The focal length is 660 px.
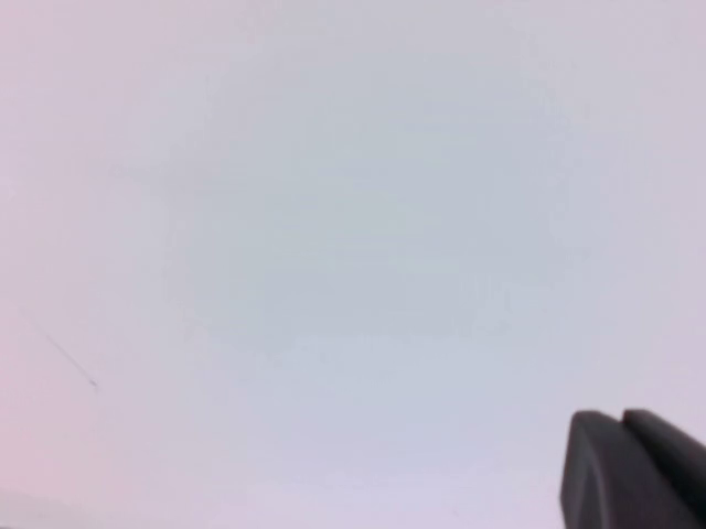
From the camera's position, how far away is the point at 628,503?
85 mm

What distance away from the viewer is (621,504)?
0.085m

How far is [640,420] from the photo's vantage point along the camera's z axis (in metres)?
0.109

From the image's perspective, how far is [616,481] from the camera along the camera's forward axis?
9.0 centimetres

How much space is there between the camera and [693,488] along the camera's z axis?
0.293ft

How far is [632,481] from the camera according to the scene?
0.090 m
